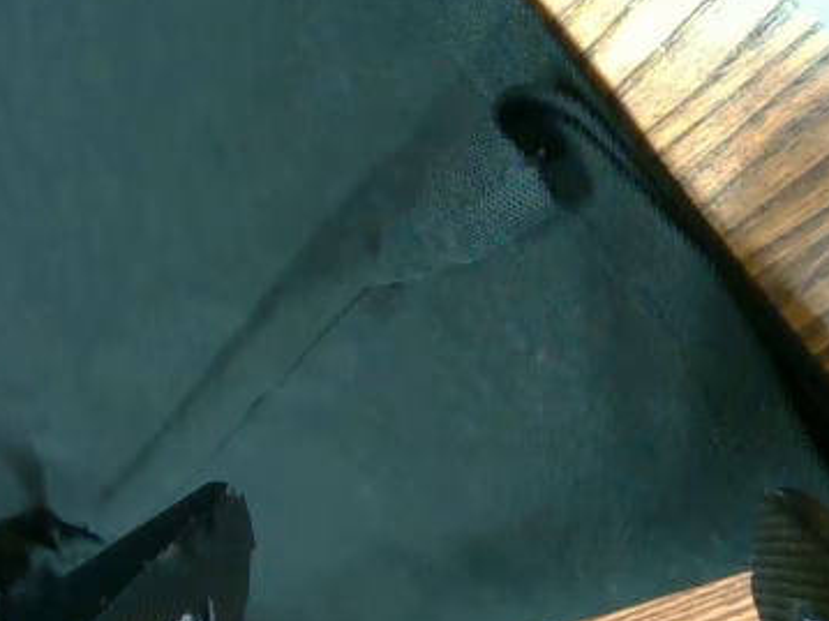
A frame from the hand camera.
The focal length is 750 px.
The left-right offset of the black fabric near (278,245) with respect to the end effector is 0.063 metres to the left.
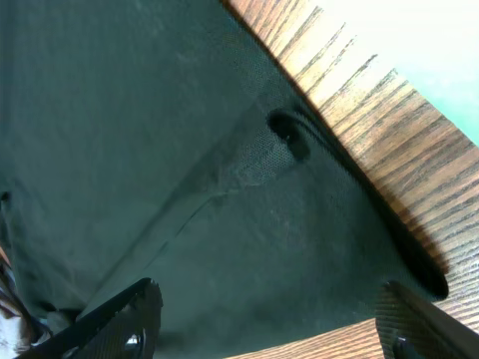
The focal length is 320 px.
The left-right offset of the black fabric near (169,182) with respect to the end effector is 0.066 metres to the left.
